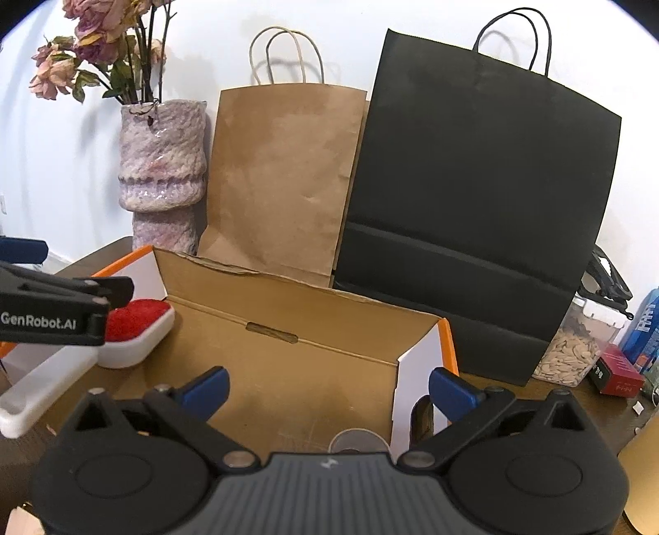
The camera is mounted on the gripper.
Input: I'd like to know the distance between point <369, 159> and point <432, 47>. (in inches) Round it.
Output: 5 inches
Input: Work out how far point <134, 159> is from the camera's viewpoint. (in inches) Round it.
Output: 12 inches
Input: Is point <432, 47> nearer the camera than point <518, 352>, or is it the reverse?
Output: point <432, 47>
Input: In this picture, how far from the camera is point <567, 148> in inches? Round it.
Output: 7 inches
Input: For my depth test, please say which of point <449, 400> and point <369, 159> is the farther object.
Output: point <369, 159>
